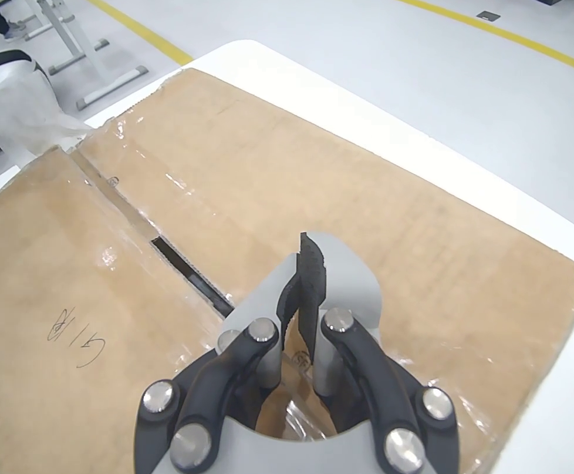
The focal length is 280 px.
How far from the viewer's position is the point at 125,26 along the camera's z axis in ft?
7.331

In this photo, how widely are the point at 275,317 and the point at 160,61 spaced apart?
224.1 cm

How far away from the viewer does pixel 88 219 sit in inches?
6.61

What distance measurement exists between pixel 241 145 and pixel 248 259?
3.31 inches

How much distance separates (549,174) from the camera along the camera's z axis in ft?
3.387

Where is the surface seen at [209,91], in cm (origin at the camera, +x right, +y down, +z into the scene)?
(-6.1, -11.1, 22.5)

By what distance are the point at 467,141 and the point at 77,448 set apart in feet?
4.777

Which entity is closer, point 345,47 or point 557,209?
point 557,209

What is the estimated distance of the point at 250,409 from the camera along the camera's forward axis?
0.247 feet

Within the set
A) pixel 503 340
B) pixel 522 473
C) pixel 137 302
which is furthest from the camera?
pixel 522 473

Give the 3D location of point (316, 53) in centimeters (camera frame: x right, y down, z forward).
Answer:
(16.2, -105.9, 166.5)

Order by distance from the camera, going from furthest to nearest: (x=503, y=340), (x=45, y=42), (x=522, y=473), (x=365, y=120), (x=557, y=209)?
(x=45, y=42) → (x=557, y=209) → (x=365, y=120) → (x=522, y=473) → (x=503, y=340)

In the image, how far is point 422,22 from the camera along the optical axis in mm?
1699

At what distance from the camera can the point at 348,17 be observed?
1838 mm

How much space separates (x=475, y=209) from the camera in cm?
13.1

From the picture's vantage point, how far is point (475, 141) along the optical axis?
1.166m

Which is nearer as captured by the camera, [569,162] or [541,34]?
[569,162]

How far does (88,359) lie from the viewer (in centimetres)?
12.4

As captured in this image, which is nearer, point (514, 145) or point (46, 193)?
point (46, 193)

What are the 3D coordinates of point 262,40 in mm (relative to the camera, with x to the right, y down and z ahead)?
(-166, -1232, 1820)

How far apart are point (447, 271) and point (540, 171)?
1.352 metres

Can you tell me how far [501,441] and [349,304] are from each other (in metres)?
0.075

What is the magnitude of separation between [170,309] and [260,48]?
0.609 meters
